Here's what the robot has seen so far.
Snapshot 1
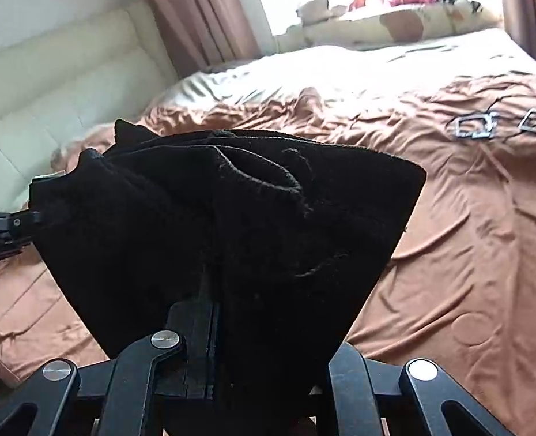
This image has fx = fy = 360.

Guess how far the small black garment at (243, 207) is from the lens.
9.6 centimetres
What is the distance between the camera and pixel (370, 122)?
83.5 centimetres
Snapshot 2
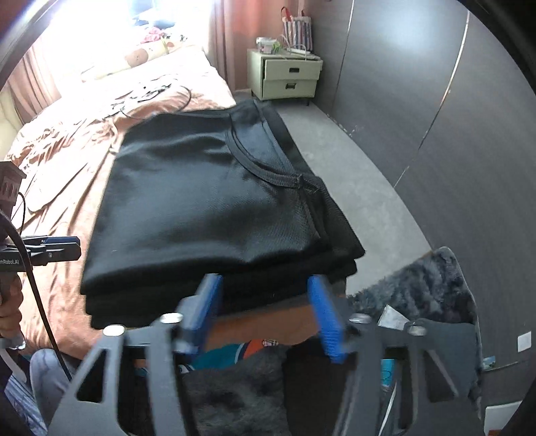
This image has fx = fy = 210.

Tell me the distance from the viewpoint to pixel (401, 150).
93.1 centimetres
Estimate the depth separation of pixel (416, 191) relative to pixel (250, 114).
60.3 centimetres
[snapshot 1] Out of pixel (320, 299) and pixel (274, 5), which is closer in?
pixel (320, 299)
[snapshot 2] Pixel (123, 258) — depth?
17.5 centimetres
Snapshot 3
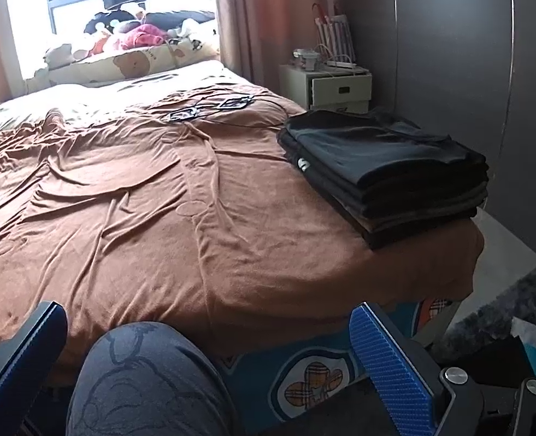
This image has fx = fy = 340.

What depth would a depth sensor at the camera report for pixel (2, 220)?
36.8 centimetres
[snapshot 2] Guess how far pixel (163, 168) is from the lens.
25.7 centimetres
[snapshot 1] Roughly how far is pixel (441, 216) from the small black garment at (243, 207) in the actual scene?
53.5 centimetres
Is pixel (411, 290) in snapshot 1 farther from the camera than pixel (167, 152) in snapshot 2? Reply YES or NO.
YES
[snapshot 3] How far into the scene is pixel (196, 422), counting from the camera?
16.4 centimetres
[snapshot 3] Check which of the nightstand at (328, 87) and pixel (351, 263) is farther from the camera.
the nightstand at (328, 87)
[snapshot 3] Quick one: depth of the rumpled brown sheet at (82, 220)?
36.1 centimetres
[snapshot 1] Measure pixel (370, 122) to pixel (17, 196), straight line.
125.4 centimetres
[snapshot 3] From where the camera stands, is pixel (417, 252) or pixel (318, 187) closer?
pixel (417, 252)
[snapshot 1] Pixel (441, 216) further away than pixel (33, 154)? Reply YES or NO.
NO
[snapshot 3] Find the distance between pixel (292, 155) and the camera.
42.4 centimetres
